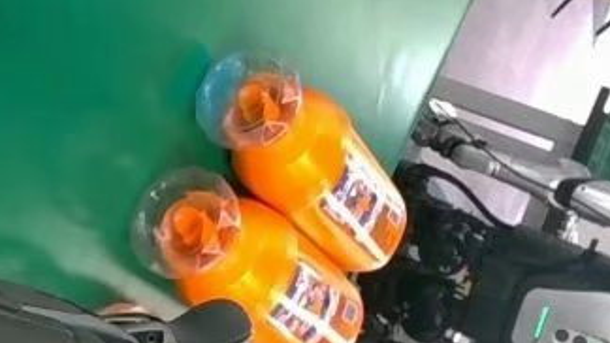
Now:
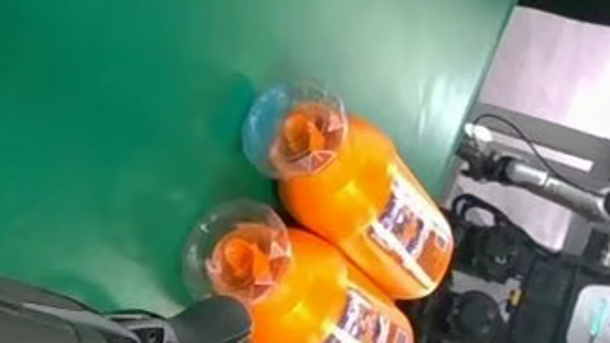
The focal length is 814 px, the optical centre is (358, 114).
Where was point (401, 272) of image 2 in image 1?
[353, 244]
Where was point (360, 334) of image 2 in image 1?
[309, 304]
